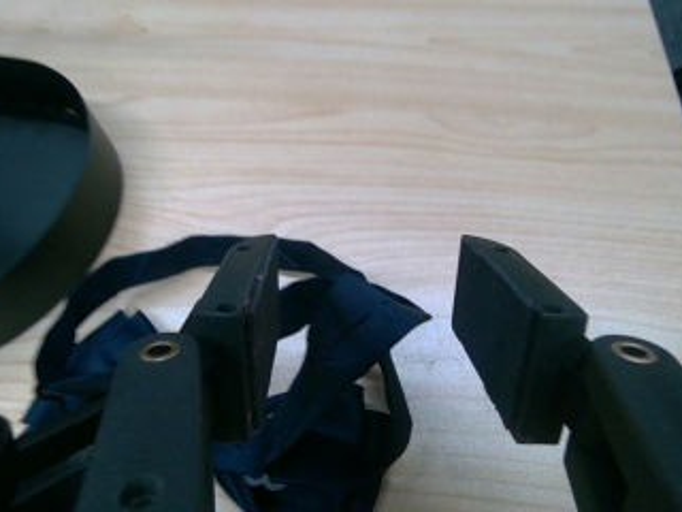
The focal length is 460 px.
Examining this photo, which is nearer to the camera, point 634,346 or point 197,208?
point 634,346

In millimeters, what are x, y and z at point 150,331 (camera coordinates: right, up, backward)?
(-71, -28, -170)

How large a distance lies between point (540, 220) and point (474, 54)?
4.37 inches

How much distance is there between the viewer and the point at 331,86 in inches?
9.60

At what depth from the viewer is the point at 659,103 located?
0.225 metres

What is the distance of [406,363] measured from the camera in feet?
0.541

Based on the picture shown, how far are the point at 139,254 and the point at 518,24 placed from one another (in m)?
0.237

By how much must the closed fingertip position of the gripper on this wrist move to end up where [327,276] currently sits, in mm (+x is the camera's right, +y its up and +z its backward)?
(-12, -2, -70)

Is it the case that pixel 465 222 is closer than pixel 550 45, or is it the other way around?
pixel 465 222

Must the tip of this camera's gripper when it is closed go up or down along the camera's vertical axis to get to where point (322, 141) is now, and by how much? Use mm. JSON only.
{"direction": "up", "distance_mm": 61}

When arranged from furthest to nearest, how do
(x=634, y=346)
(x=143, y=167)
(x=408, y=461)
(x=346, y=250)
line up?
(x=143, y=167) > (x=346, y=250) > (x=408, y=461) > (x=634, y=346)

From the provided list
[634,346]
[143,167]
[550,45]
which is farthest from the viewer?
[550,45]

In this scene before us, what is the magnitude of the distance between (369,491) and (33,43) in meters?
0.320

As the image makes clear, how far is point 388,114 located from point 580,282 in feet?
0.386

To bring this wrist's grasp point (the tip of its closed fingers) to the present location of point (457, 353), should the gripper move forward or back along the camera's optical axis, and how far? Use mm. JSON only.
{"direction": "forward", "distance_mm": 53}

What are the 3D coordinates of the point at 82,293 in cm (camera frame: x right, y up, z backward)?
(-9.7, -1.4, -17.0)

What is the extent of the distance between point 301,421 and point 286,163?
0.127m

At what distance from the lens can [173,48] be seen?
270 millimetres

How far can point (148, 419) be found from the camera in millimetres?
55

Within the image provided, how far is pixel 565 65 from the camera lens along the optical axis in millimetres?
243

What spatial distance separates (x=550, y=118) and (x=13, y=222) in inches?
10.01

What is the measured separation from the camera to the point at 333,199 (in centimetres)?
20.4

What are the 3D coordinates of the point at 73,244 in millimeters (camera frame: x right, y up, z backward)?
(-104, 5, -177)

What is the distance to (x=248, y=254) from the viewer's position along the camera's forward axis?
0.096m

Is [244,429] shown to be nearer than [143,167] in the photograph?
Yes

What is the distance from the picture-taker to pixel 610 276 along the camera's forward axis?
17.9cm

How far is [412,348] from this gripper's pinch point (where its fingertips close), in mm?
64
